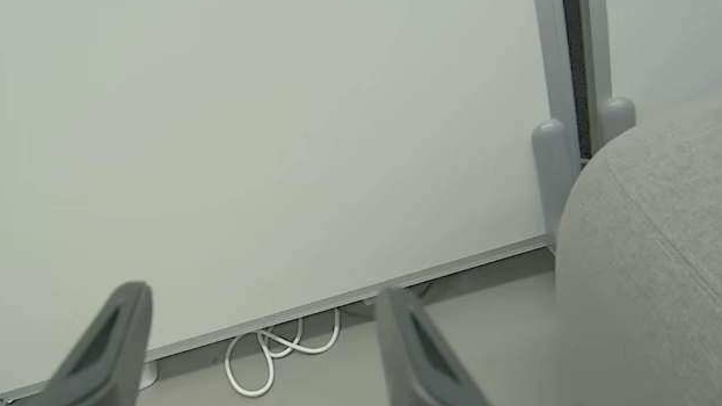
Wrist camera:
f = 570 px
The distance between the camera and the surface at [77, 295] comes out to 787mm.
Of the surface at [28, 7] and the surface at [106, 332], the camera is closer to the surface at [106, 332].
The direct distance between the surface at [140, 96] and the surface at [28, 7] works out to 154mm.
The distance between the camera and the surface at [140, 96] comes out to 672mm.
